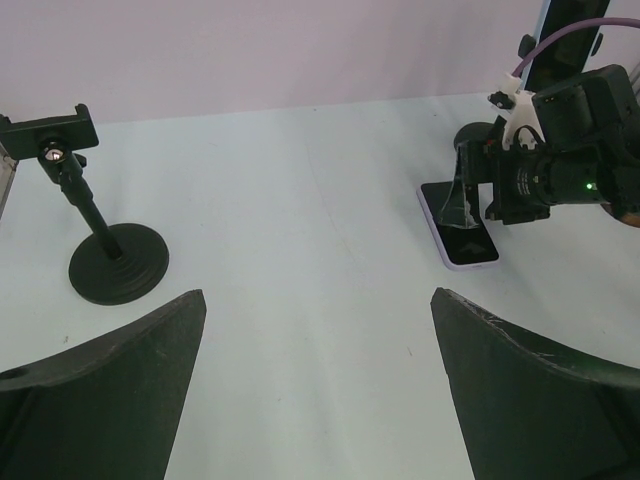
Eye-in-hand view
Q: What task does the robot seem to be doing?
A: A robot arm seems to be picking up or putting down a phone on the table.
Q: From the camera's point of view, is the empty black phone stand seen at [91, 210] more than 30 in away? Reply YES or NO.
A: NO.
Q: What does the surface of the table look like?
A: Plain white with faint marks
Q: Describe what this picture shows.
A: A white table by a pale pink wall holds a black stand on the left and a phone with a lilac edge on the right, with a black robot arm over the phone and two dark gripper fingers in the foreground.
